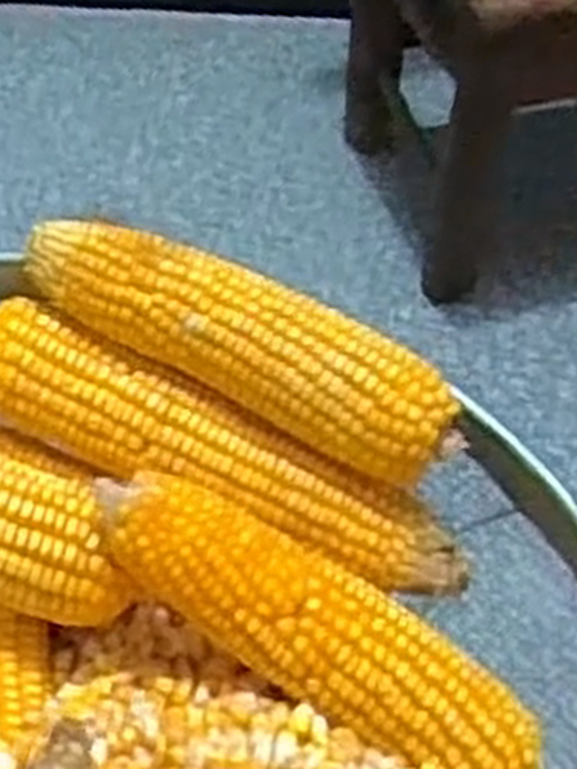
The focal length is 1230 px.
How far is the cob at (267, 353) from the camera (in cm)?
51.8
